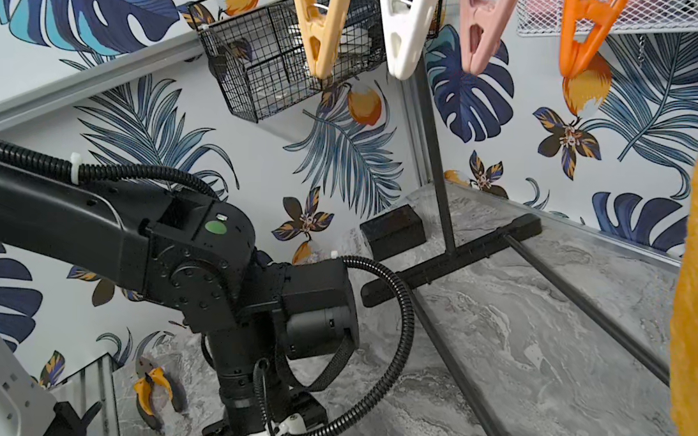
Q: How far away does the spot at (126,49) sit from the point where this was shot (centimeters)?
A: 67.2 centimeters.
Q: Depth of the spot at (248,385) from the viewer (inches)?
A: 13.8 inches.
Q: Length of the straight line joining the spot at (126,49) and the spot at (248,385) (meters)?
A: 0.538 meters.
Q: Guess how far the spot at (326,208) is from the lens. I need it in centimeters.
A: 92.1 centimeters.
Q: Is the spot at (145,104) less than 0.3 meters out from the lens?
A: No.
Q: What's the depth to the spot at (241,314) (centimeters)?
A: 34.0 centimeters.
